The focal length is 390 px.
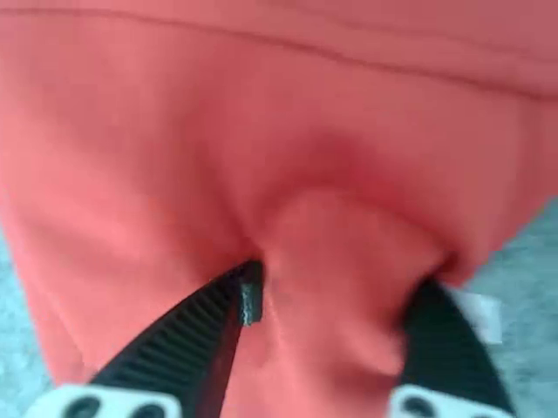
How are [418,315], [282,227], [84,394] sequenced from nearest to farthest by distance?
[84,394] → [418,315] → [282,227]

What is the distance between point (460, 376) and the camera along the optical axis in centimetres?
8.2

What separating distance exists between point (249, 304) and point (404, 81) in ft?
0.251

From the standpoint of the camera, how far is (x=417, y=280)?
0.110 metres

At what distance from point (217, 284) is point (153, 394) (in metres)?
0.042

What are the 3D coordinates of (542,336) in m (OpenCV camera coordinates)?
(0.076, 0.038, 0.117)

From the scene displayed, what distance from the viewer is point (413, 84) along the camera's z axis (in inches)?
3.98

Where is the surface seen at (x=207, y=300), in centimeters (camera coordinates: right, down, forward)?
(-2.2, 2.5, 10.8)

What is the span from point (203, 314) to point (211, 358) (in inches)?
0.60

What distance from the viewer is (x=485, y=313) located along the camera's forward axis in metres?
0.116

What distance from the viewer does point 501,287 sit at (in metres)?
0.113

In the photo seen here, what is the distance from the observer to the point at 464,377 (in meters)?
0.082

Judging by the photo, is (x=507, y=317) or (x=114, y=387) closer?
(x=114, y=387)

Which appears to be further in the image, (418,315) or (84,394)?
(418,315)

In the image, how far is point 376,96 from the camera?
10.4 cm

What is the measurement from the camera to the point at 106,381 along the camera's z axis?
0.081m

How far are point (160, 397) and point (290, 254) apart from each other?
56mm

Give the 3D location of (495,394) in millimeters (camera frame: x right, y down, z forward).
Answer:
(41, 37, 78)

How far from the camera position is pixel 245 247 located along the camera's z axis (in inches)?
5.10

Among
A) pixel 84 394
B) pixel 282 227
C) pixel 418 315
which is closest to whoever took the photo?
pixel 84 394

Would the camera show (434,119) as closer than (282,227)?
Yes

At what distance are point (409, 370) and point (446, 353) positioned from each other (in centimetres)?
1.1

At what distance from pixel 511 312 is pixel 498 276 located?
1.4cm
